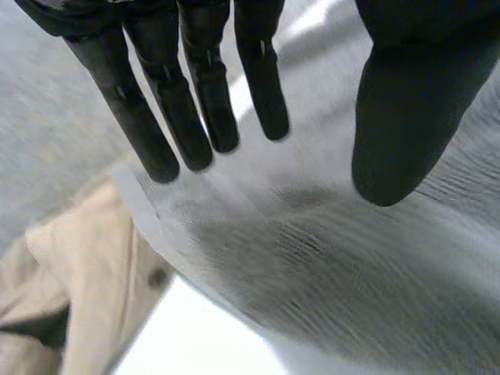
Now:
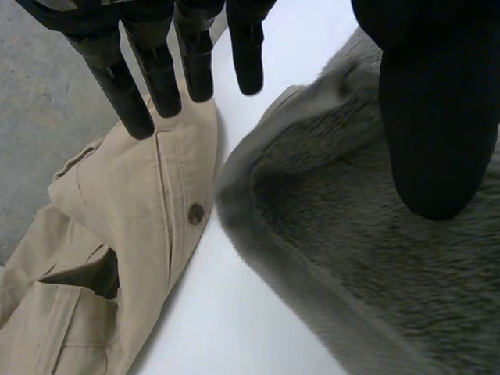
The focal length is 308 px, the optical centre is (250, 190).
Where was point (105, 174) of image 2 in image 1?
[78, 231]
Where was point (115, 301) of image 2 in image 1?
[66, 351]
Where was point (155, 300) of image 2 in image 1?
[101, 359]
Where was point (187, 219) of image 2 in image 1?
[147, 282]
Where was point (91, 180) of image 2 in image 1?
[65, 234]
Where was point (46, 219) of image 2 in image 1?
[23, 249]
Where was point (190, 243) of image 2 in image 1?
[145, 305]
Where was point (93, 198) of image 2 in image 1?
[63, 251]
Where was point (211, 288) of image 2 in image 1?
[154, 356]
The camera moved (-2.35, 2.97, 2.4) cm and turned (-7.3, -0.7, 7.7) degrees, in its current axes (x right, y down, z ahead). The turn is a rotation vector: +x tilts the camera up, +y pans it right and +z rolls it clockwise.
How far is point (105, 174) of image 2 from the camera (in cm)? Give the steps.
In image 1: (78, 231)
Lens distortion: small
Without the rotation = (78, 231) rotated by (7.3, 0.7, -7.7) degrees = (89, 213)
Parallax in y = 213 - 174 = 39 px
Pixels from centre = 213 - 190 = 23 px
Depth = (focal length * move down - pixels from centre * move ahead) / parallax = (308 * 2.97 - 23 * 2.4) / 39 = (914.76 - 55.2) / 39 = 859.56 / 39 = 22.0 cm
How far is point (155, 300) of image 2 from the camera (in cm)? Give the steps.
In image 1: (101, 359)
Lens distortion: small
Without the rotation = (101, 359) rotated by (7.3, 0.7, -7.7) degrees = (134, 327)
Parallax in y = 327 - 300 = 27 px
Pixels from centre = 327 - 190 = 137 px
Depth = (focal length * move down - pixels from centre * move ahead) / parallax = (308 * 2.97 - 137 * 2.4) / 27 = (914.76 - 328.8) / 27 = 585.96 / 27 = 21.7 cm
